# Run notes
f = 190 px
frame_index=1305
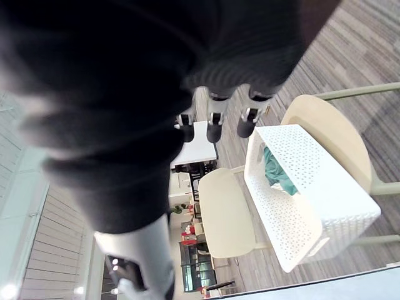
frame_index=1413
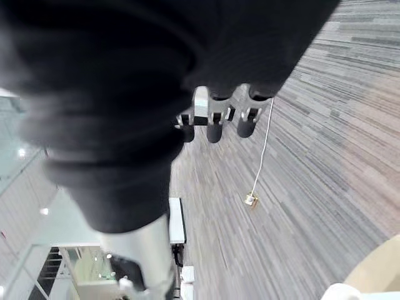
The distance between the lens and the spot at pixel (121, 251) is 6.2 centimeters.
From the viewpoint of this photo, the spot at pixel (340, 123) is 73.0 centimeters away.
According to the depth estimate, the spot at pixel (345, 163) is 70.5 centimeters from the camera.
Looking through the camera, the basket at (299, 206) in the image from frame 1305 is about 62.8 centimeters away.
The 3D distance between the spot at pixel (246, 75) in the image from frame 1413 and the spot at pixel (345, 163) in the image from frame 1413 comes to 83.6 centimeters.
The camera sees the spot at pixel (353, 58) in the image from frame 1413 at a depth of 69.7 centimeters.
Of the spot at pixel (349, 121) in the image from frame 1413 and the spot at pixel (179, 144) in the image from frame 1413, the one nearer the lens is the spot at pixel (179, 144) in the image from frame 1413.
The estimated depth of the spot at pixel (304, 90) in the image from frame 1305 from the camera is 114.7 centimeters.
